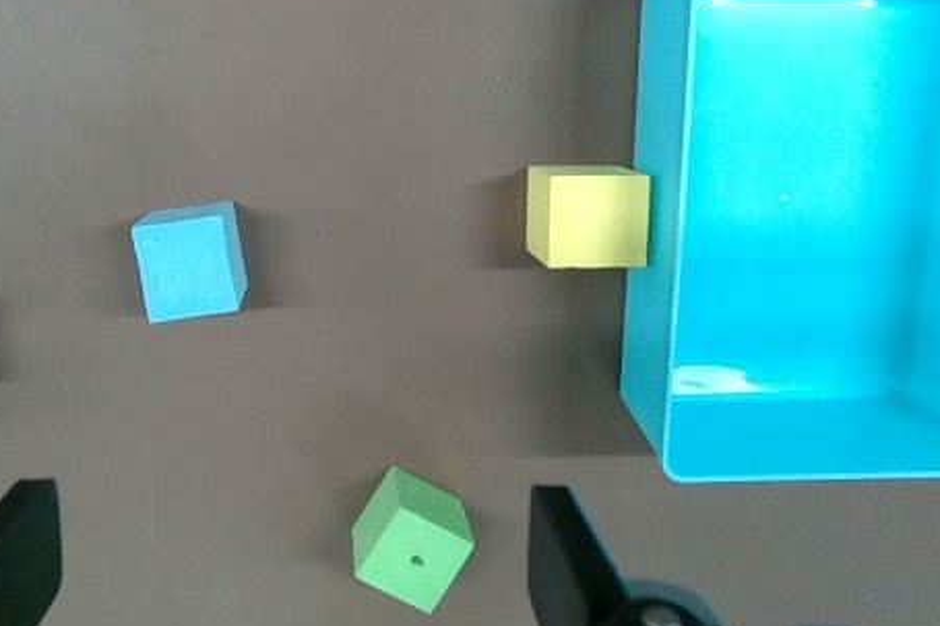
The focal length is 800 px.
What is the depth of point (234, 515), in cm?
59.0
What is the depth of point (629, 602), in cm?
11.2
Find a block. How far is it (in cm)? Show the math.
Location: (412, 534)
Edge pixels: (386, 591), (438, 487)
Size in the image = √((438 - 386)² + (591 - 487)²) = 116 px
Real size ≈ 7.8 cm
Depth = focal length · real size / size in the image = 800 · 7.8 / 116 = 53.8 cm
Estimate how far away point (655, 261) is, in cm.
50.7
